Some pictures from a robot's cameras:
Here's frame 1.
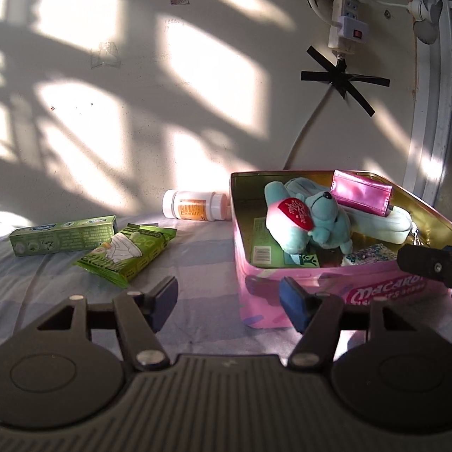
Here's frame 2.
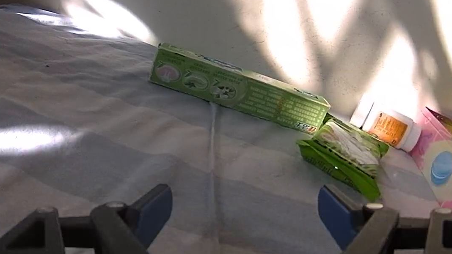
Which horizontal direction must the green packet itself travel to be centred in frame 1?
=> right
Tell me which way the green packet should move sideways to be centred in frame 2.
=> left
